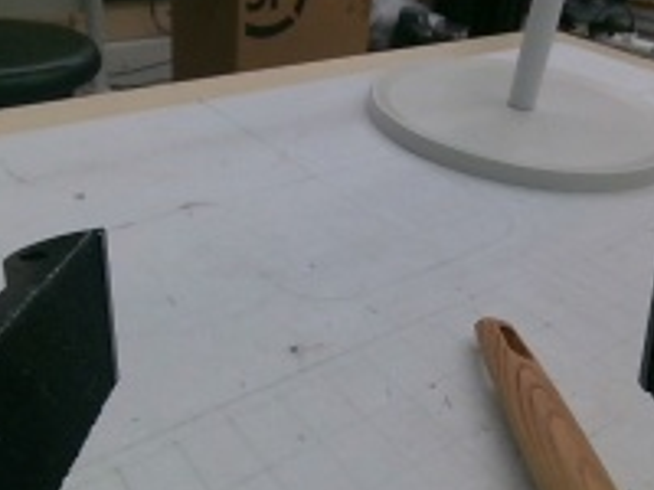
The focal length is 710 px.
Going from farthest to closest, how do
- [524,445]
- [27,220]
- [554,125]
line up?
1. [554,125]
2. [27,220]
3. [524,445]

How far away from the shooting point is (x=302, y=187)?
382 millimetres

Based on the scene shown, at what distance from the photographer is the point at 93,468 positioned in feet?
0.70

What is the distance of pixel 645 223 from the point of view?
1.250ft

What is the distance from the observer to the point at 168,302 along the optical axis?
28.7cm

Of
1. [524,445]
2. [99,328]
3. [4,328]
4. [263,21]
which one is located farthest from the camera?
[263,21]

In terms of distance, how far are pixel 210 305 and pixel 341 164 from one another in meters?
0.15

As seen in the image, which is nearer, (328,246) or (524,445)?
(524,445)

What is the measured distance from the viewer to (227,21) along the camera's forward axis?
1756 mm

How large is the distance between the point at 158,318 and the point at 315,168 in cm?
15.7

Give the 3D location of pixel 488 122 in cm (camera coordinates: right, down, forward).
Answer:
(10.3, -7.8, 45.4)

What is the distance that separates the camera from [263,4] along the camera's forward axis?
5.804 ft

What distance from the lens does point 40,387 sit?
8.0cm

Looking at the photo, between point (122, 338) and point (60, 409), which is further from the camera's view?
point (122, 338)

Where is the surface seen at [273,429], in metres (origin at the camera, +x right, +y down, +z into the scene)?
(-0.018, 0.061, 0.234)

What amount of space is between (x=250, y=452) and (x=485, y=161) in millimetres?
243

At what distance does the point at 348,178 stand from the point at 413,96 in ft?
0.39

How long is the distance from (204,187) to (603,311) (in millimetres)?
204

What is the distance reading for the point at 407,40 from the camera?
2562mm

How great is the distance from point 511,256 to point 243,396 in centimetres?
15.6

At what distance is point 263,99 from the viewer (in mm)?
492

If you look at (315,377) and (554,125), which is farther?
(554,125)

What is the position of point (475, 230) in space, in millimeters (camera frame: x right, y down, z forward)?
(74, -8, 359)
